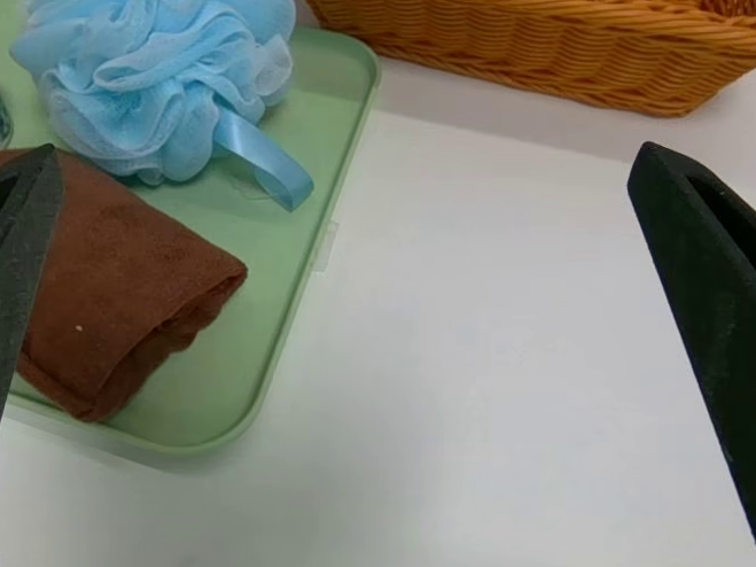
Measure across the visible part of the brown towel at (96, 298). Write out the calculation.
Actual size: about 8.6 cm
Edges: (38, 389), (155, 209)
Size in pixels = sqrt((155 - 38)^2 + (389 - 209)^2) = 215 px
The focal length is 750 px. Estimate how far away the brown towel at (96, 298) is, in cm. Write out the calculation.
Depth = focal length * actual size / size in pixels = 750 * 8.6 / 215 = 30.0 cm
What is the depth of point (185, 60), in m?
0.321
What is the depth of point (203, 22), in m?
0.324
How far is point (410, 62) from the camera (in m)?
0.447
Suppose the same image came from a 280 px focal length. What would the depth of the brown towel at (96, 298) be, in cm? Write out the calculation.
Depth = focal length * actual size / size in pixels = 280 * 8.6 / 215 = 11.2 cm
